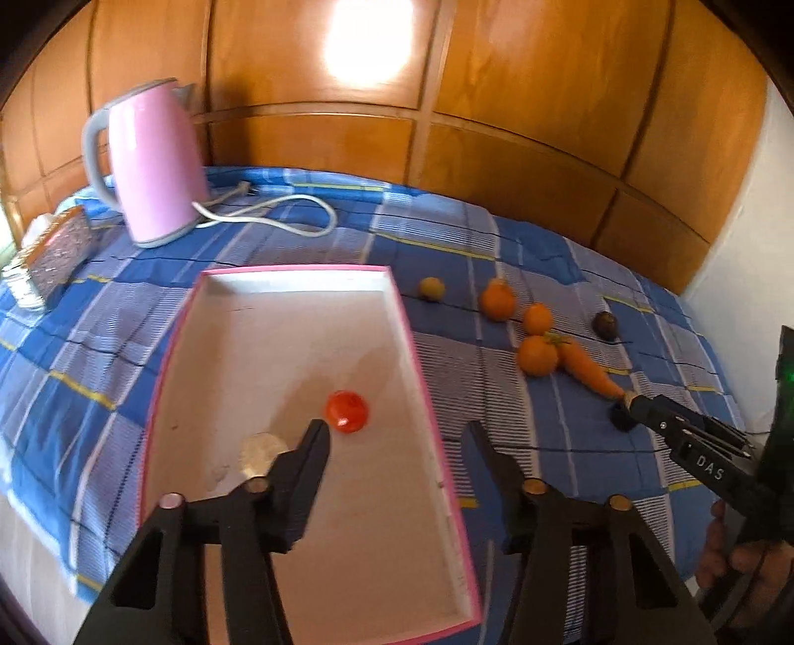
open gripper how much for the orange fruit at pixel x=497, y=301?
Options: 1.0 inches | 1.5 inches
1.5 inches
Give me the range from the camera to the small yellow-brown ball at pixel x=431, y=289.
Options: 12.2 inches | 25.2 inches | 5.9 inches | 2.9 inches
12.2 inches
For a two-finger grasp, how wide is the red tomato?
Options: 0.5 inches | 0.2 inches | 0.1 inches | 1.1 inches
1.1 inches
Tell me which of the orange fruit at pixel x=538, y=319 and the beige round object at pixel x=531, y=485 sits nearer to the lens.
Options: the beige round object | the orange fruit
the beige round object
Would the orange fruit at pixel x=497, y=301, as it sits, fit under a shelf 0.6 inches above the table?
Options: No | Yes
No
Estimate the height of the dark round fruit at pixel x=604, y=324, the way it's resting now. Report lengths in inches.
0.8 inches
